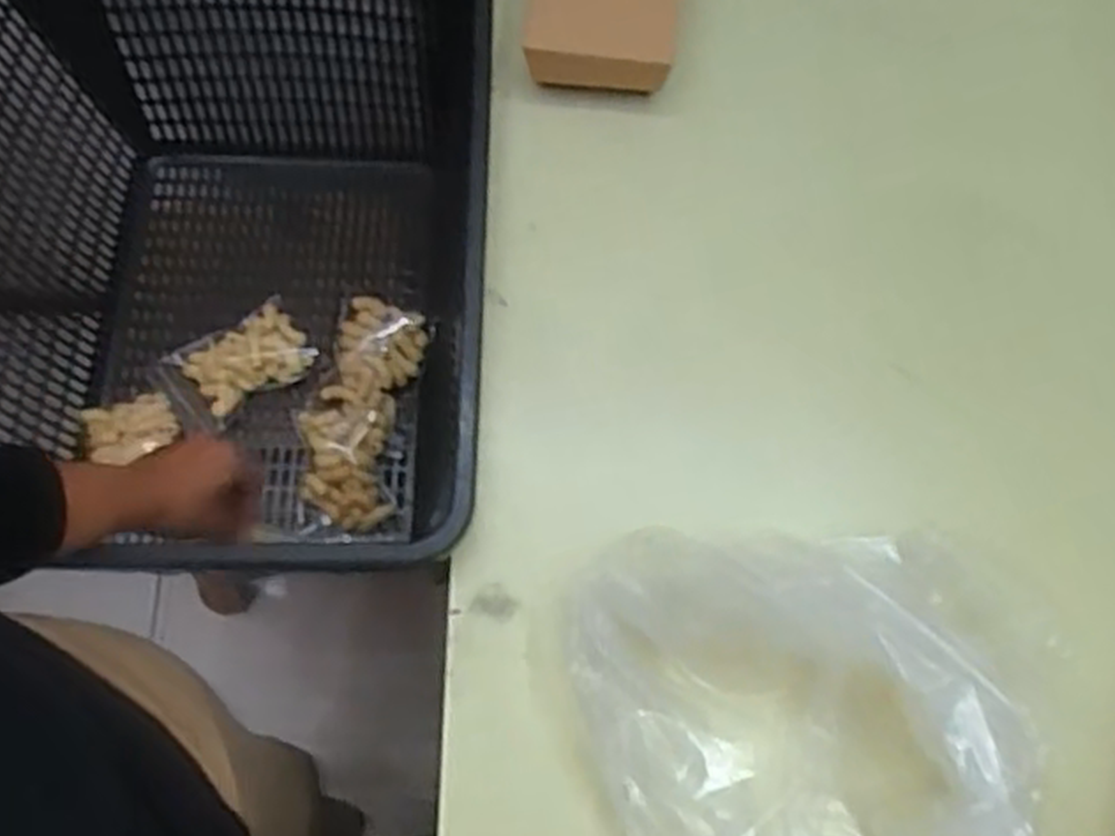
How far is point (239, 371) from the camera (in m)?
0.960
